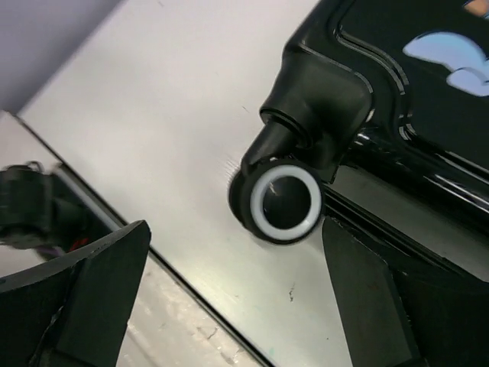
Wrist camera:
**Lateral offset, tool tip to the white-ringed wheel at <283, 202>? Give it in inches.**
Right: 1.1 in.

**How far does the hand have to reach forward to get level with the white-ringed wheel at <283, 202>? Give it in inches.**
1.1 in.

